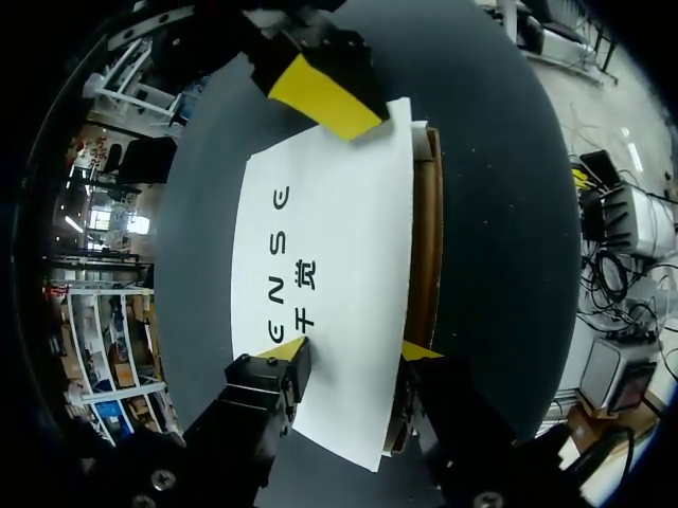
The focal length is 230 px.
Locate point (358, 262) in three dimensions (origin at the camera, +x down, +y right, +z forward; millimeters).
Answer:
(1, 4, 100)

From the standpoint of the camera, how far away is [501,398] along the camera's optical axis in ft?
0.350

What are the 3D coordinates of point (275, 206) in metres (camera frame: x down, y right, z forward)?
(-0.036, -0.048, 0.138)

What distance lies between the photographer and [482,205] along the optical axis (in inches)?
4.87

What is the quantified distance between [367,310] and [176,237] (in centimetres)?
41.1

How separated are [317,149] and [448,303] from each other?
12.4cm

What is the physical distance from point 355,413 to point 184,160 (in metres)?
0.535

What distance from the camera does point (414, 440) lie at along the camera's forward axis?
12.9 cm

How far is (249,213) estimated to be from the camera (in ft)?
0.522

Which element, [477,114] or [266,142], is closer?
[477,114]

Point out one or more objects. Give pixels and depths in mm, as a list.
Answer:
- brown strip [424, 245]: 125 mm

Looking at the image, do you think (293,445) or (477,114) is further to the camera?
(293,445)

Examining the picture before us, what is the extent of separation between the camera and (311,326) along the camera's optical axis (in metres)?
0.115

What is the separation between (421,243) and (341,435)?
4.95 inches

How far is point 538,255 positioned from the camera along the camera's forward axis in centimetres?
10.5

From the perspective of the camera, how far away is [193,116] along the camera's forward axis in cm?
38.5

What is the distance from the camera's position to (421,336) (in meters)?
0.122

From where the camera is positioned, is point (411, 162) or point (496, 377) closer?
point (411, 162)
